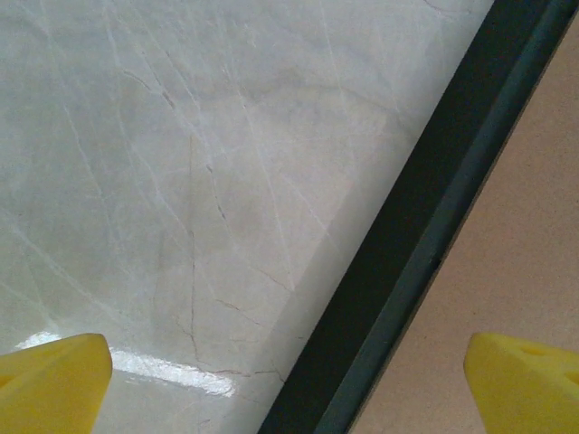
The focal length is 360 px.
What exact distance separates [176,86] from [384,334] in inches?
4.61

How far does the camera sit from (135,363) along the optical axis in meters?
0.118

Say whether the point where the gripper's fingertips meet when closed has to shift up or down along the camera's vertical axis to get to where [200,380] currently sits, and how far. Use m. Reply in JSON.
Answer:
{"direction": "down", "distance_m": 0.025}

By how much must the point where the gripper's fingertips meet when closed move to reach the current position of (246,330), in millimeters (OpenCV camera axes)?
(-15, 8, 43)

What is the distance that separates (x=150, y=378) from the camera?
12.2cm

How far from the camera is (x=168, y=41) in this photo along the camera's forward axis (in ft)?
0.326

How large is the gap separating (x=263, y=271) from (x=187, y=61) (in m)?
0.075

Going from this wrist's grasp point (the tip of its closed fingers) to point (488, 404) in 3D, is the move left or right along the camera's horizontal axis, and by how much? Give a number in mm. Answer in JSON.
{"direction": "right", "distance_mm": 48}

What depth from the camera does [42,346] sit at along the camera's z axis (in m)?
0.080

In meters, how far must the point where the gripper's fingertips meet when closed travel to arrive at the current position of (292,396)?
0.068

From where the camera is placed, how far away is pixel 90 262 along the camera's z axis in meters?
0.104

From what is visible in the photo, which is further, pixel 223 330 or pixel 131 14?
pixel 223 330

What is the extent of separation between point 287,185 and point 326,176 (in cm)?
1.7

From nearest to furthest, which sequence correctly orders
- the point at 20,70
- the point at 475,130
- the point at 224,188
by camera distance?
the point at 20,70, the point at 224,188, the point at 475,130

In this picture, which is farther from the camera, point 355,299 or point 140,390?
point 355,299

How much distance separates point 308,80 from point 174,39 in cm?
4.6

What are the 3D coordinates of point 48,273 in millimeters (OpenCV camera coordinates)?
(-66, 16, 99)

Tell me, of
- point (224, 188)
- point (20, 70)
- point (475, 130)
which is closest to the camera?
point (20, 70)

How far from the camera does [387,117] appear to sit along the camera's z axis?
0.144 m

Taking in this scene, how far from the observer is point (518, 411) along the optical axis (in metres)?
0.073

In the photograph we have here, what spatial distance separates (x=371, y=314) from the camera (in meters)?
0.139

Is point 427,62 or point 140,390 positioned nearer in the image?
point 140,390

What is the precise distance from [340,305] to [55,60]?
0.127m

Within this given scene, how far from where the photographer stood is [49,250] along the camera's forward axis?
3.86 inches

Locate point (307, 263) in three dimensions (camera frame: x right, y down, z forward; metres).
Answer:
(0.009, 0.018, 0.142)

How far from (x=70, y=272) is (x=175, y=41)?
7.3 centimetres

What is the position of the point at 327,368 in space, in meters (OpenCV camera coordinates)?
(0.017, 0.060, 0.142)
